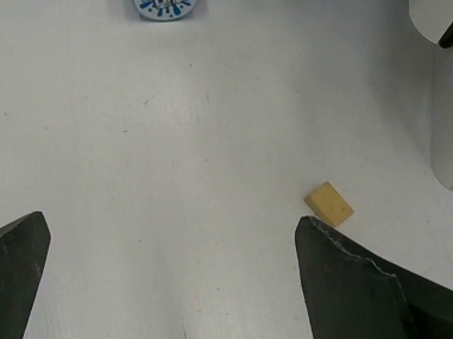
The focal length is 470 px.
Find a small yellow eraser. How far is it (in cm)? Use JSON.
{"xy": [328, 205], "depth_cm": 36.2}
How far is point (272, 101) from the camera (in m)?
0.41
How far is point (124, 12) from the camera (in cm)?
44.5
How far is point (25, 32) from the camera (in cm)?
42.7
